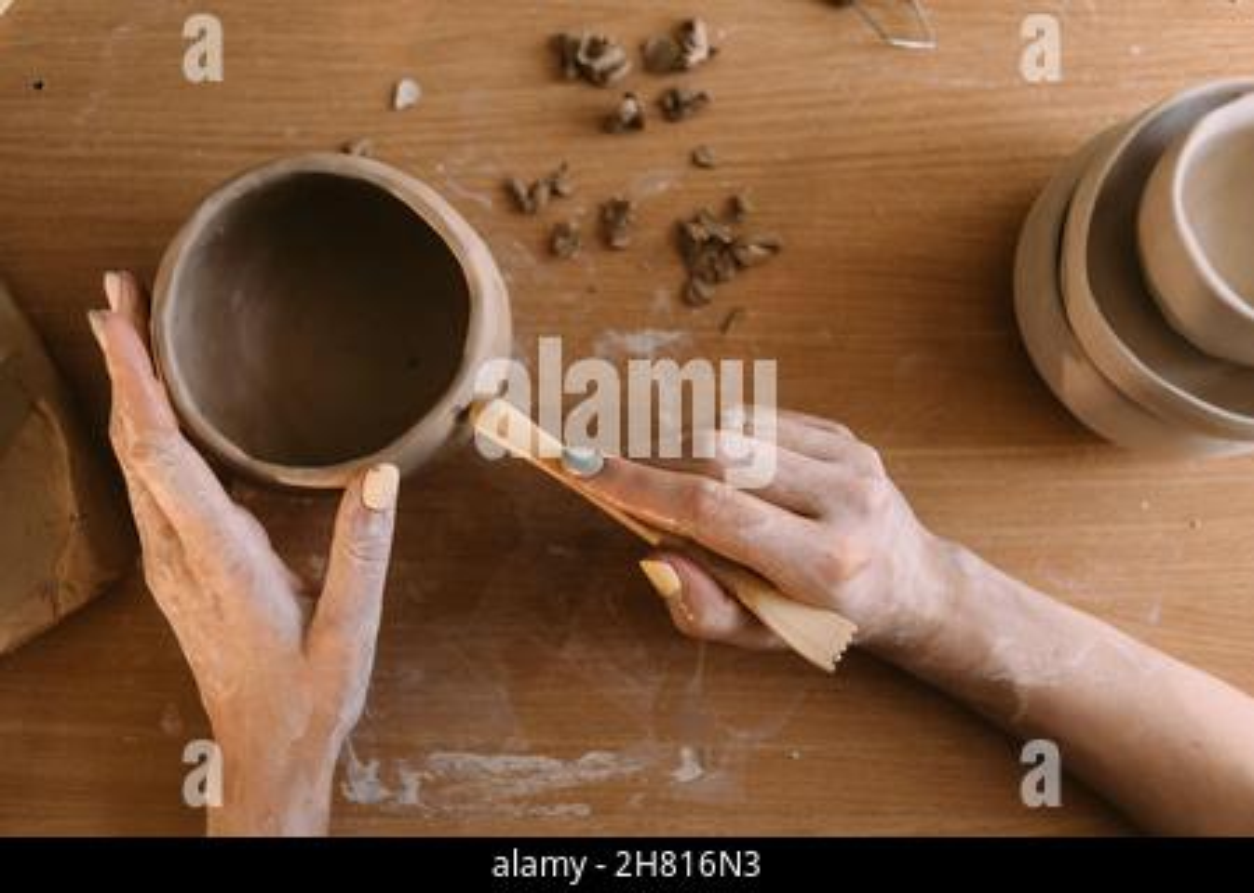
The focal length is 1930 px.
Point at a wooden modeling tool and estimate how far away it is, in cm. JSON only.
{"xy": [733, 576], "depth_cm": 66.7}
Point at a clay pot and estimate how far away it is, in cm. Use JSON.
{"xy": [325, 322], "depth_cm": 69.9}
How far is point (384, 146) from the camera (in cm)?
71.8
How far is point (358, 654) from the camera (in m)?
0.66
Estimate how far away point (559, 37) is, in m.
0.72
